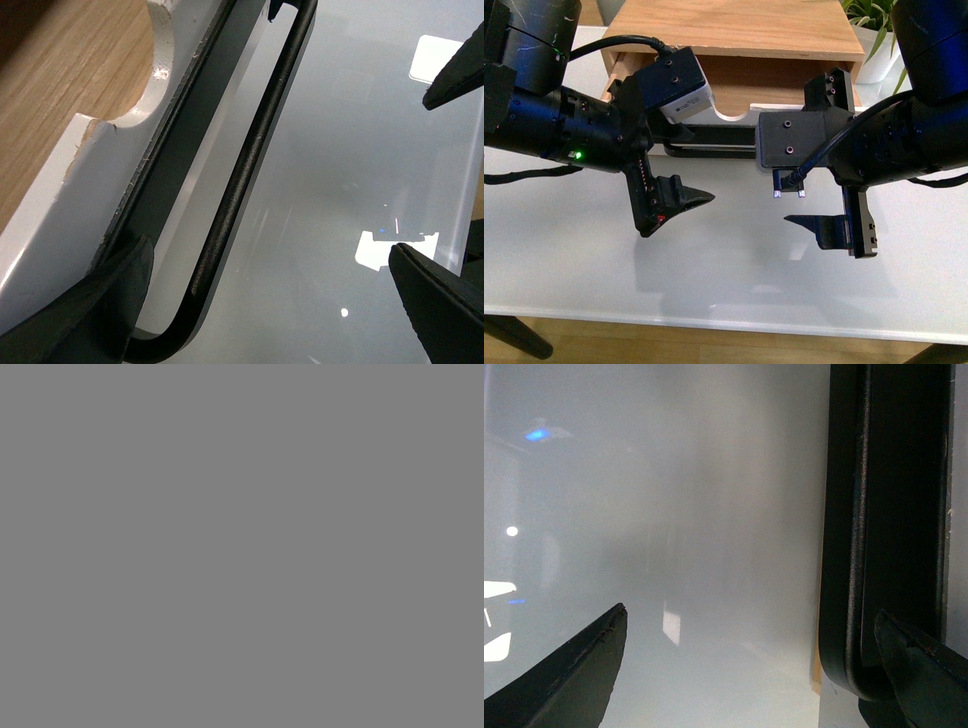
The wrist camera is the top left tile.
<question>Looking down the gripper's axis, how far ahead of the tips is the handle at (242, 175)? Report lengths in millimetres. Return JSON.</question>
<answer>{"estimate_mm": 12}</answer>
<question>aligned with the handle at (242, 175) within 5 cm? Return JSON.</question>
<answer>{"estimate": true}</answer>
